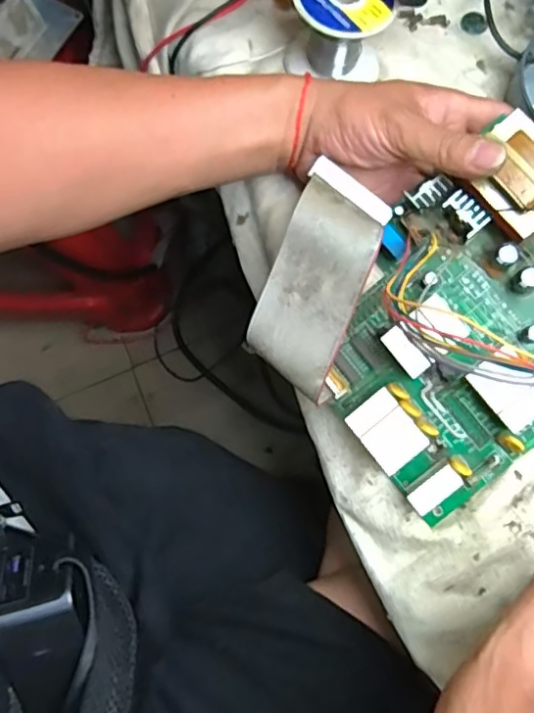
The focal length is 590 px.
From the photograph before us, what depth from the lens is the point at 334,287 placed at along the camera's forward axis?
1.039 ft

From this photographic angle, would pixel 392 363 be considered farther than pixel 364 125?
Yes

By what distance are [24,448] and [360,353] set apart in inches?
9.79

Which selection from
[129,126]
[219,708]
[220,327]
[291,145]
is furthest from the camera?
[220,327]

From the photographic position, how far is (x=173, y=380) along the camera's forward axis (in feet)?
3.42

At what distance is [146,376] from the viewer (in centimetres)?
104.7

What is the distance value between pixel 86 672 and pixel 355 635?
16.7 centimetres

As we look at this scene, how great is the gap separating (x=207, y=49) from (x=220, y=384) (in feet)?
2.25

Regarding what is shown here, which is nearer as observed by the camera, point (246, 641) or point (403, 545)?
point (403, 545)

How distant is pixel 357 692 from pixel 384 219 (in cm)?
28.5

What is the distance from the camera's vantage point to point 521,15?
0.39m

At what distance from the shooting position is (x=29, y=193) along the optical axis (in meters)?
0.30

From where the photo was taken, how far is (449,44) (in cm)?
39.5

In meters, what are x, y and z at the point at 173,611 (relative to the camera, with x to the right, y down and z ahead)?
(-0.065, 0.179, 0.446)

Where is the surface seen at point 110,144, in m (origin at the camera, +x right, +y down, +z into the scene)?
(-0.082, -0.112, 0.304)

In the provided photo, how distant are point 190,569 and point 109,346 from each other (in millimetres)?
657

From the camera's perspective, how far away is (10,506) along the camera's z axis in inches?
17.20

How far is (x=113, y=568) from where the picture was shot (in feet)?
1.45

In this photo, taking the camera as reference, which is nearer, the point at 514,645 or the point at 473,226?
the point at 514,645

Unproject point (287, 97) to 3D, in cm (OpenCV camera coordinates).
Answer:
(1.2, -15.3, 33.1)

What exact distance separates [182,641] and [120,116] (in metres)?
0.35

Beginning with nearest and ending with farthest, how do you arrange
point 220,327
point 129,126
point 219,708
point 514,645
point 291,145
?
1. point 514,645
2. point 129,126
3. point 291,145
4. point 219,708
5. point 220,327

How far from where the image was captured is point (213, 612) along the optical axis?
0.45 meters
